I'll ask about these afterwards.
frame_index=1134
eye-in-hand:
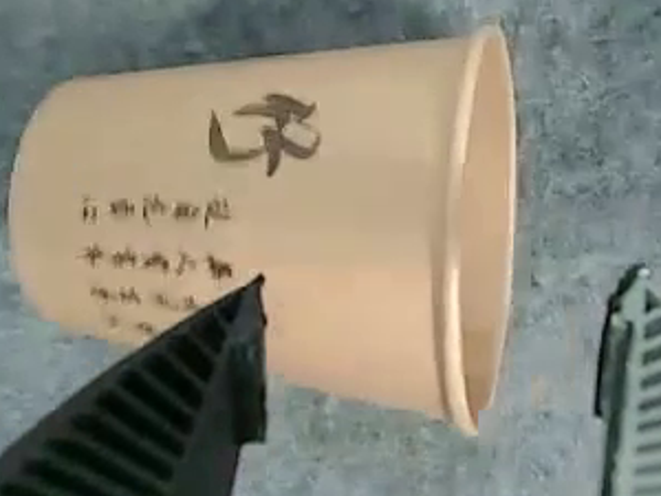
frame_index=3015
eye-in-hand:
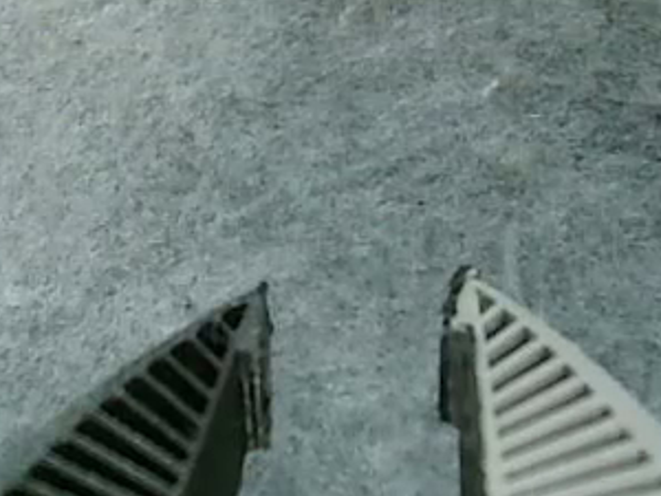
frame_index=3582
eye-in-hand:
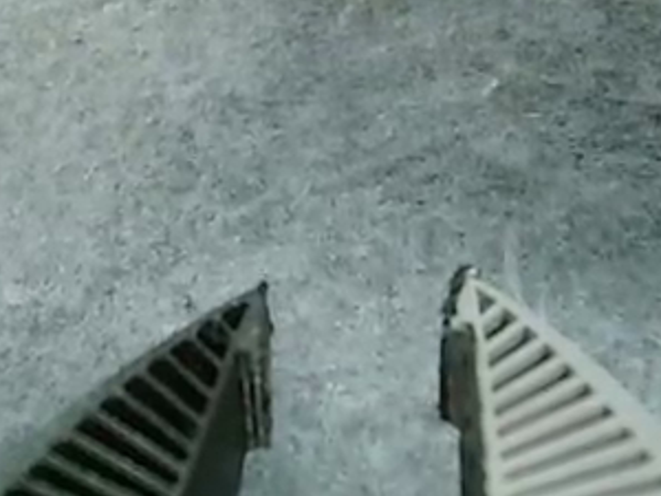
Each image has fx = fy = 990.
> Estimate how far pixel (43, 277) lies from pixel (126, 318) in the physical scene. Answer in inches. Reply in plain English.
My estimate is 1.0 in.
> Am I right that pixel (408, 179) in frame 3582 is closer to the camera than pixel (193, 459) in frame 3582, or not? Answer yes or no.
No
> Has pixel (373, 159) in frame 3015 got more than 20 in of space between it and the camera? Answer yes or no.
No
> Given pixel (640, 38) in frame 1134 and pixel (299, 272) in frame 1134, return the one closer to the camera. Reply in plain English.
Going with pixel (299, 272) in frame 1134.
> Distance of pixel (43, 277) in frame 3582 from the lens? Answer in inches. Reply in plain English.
8.8 in from the camera.
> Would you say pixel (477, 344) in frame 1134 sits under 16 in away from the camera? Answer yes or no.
Yes
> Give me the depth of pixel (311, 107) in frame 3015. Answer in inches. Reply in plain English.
Roughly 8.8 in from the viewpoint.
